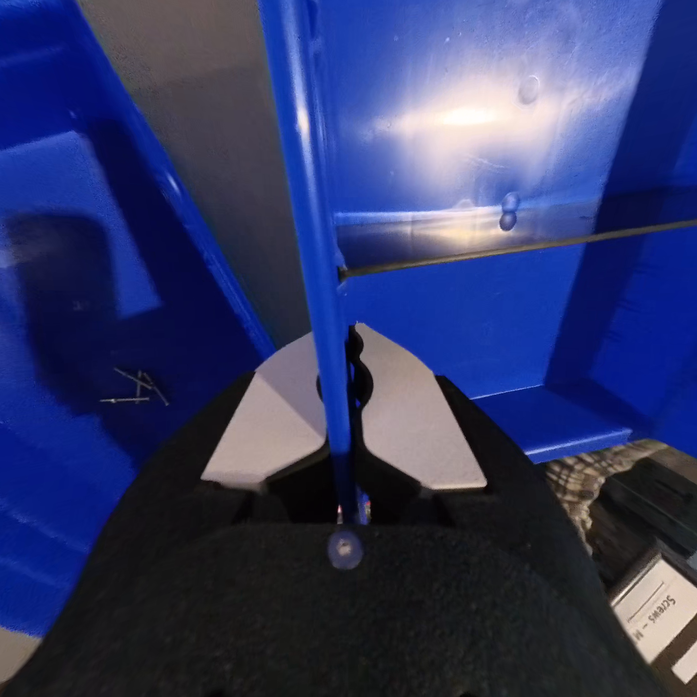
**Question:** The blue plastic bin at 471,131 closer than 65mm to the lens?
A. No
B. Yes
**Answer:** A.

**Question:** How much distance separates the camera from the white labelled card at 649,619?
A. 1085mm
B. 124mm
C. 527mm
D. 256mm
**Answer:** C.

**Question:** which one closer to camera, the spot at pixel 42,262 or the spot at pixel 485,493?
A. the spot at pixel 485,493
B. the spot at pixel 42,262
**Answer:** A.

